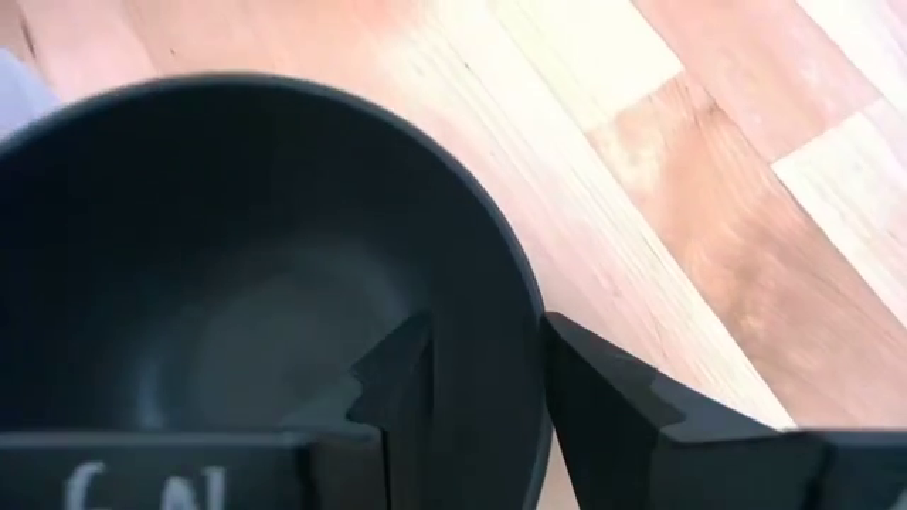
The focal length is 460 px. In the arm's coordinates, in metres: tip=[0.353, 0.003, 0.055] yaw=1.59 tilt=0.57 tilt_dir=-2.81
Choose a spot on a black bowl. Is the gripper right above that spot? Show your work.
Black bowl: pixel (241, 218)
Where the gripper would land: (513, 334)
Offset right in the image ≈ -0.088 m
Offset up in the image ≈ 0.038 m
Image right, in the arm's axes = (cos(yaw), sin(yaw)) = (cos(1.59), sin(1.59)) = (-0.019, 1.000)
Image up, in the arm's axes = (-sin(yaw), cos(yaw)) = (-1.000, -0.019)
Move = offset right * image right + offset up * image up = -0.088 * (-0.019, 1.000) + 0.038 * (-1.000, -0.019) = (-0.036, -0.089) m
New position = tip + move = (0.353, 0.003) + (-0.036, -0.089) = (0.317, -0.086) m
Length of the move = sqrt((-0.036)^2 + (-0.089)^2) = 0.096 m
Lined up (within 0.02 m)? 0.096 >= 0.02, so no
